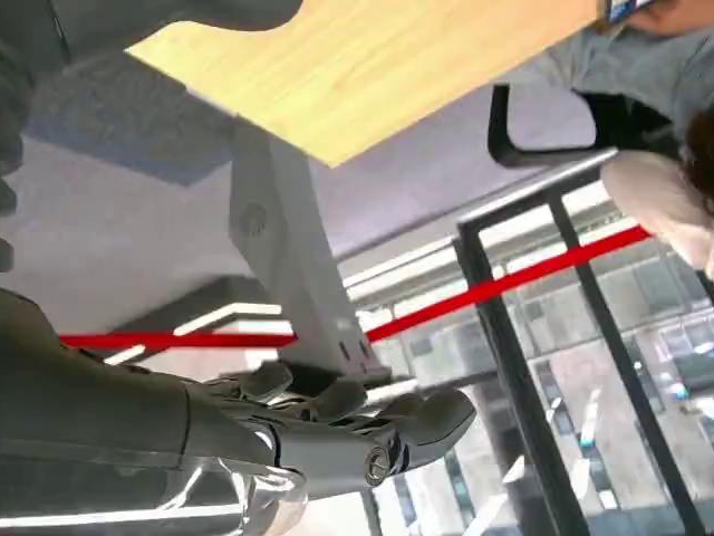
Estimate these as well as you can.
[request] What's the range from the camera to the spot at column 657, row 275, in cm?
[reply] Maybe 312.9 cm.
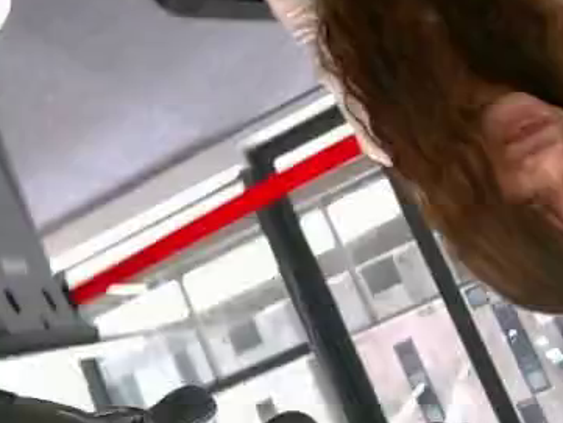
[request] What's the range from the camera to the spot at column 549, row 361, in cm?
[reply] Maybe 324.0 cm.
